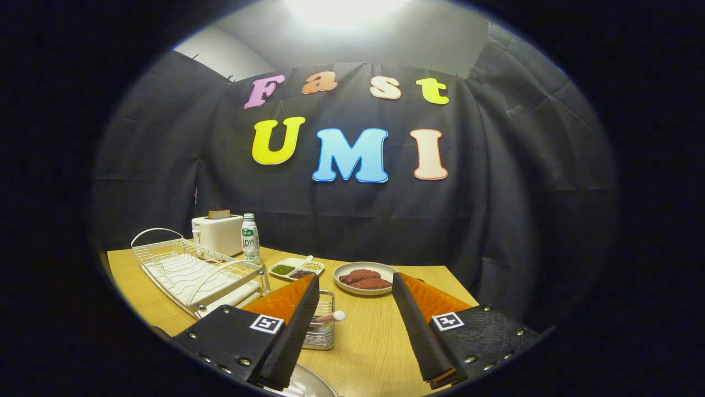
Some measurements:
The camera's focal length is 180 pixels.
> what depth is the spot at pixel (449, 246) at
76.0 cm or so.
> what depth is the spot at pixel (440, 300) at
9.0 cm or so.
> what depth is the spot at pixel (226, 306) at
6.4 cm or so.
> what depth is the spot at pixel (279, 94) at
83.5 cm or so.
> what depth is the spot at pixel (246, 172) at
83.7 cm or so.
